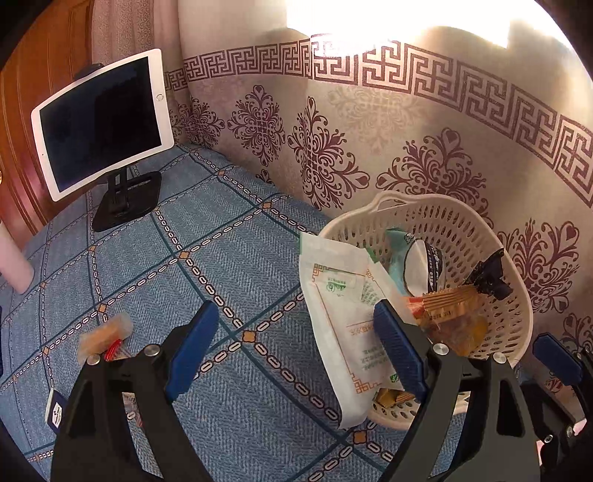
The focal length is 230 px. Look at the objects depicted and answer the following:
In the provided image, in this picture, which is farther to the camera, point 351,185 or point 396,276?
point 351,185

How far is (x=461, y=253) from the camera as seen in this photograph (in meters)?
0.18

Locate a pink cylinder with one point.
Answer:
(13, 260)

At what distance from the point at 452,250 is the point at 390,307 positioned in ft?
0.49

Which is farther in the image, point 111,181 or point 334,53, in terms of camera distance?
point 111,181

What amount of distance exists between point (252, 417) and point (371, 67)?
0.29m

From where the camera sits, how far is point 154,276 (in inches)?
8.81

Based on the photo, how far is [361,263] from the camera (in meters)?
0.14

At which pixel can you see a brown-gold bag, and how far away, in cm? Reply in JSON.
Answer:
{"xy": [445, 304], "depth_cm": 11.1}

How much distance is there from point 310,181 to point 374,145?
10.2cm

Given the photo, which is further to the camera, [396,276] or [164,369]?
[396,276]

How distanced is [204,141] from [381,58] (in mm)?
407

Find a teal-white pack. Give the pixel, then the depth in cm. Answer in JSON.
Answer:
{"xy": [404, 256], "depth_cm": 17.2}

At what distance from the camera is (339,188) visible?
24.1cm

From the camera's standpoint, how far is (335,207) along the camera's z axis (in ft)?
0.88

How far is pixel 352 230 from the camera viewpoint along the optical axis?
0.18 m

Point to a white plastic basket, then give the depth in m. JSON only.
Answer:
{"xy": [456, 223], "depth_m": 0.183}

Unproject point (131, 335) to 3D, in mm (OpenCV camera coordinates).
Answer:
(-163, 92, 172)

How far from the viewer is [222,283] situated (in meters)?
0.22

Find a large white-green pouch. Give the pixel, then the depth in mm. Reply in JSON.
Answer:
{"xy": [345, 308], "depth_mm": 117}

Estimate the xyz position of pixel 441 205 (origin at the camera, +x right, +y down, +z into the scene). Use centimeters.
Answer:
(14.1, -3.6, 18.3)

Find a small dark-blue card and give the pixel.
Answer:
(56, 410)

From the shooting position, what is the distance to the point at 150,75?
0.677ft
